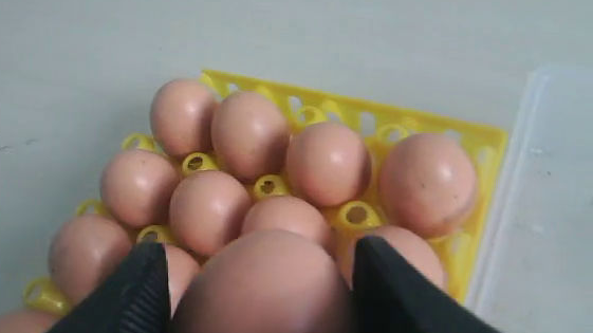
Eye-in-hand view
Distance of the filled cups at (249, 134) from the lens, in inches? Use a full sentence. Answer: The camera is separated from the filled cups at (249, 134) by 10.1 inches.
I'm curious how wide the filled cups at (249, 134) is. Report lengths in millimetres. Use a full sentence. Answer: The width across the filled cups at (249, 134) works out to 40 millimetres.
